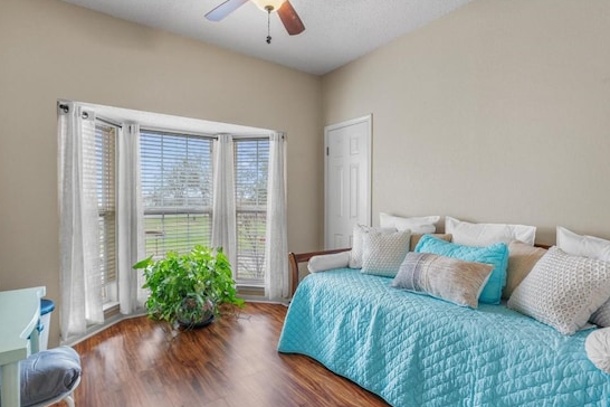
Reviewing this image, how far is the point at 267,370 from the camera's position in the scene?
2.18m

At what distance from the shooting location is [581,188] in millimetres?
2006

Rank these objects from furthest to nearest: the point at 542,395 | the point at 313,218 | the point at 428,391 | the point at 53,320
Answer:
the point at 313,218 → the point at 53,320 → the point at 428,391 → the point at 542,395

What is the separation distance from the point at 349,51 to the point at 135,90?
2032 mm

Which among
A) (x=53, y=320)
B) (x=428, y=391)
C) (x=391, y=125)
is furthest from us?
(x=391, y=125)

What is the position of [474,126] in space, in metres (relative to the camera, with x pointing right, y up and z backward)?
(1.27, 0.58, -2.51)

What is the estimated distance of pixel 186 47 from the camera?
9.62 feet

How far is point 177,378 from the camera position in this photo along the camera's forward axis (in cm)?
205

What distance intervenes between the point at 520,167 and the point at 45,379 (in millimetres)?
2832

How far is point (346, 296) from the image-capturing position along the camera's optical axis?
7.03 ft

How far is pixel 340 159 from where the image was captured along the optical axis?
3.64m

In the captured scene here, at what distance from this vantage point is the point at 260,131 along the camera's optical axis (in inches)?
140

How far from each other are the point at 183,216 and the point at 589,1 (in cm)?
360

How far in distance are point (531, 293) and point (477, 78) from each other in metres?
1.60

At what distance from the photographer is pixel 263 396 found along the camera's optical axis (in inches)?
74.7

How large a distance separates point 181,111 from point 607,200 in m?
3.12

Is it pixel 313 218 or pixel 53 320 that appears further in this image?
pixel 313 218

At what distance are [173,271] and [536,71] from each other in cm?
308

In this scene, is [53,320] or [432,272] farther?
[53,320]

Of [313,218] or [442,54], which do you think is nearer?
[442,54]

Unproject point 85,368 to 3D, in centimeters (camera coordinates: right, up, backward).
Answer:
(-150, -113, -214)

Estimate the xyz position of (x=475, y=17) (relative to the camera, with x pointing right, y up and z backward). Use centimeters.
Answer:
(126, 138, -247)

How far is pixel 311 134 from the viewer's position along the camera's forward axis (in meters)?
3.83
